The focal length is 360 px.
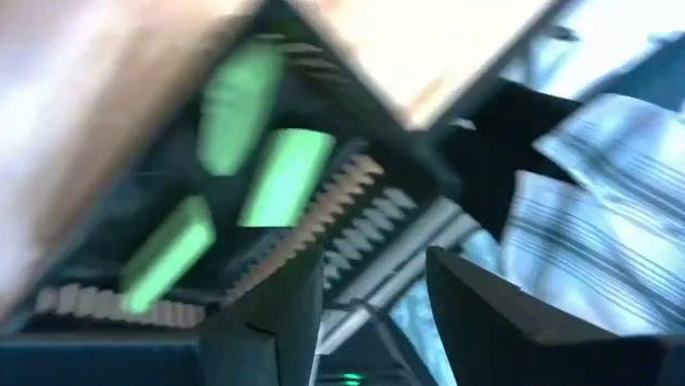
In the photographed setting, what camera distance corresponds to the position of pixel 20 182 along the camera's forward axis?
12.5 cm

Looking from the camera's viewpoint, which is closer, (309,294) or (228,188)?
(309,294)

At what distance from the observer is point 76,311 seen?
0.471 feet

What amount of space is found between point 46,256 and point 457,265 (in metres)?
0.163

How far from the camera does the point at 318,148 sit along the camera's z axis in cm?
15.8

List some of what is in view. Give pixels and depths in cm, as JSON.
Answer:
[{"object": "dark ridged tray", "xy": [351, 211], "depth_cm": 17.3}]

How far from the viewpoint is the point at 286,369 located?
0.065 m

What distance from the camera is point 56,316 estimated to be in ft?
0.447

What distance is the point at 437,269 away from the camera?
3.70 inches

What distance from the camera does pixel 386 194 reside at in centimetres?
16.6

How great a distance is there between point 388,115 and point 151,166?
0.095 metres

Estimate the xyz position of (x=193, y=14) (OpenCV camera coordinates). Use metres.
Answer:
(-0.049, -0.059, 0.117)

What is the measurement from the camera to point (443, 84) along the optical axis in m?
0.186

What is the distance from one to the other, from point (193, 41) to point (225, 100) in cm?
2.2

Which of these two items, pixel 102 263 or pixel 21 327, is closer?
pixel 21 327

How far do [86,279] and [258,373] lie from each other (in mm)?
144

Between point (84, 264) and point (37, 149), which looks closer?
point (37, 149)

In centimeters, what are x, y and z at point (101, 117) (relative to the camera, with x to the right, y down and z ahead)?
(-8.4, -2.6, 12.3)
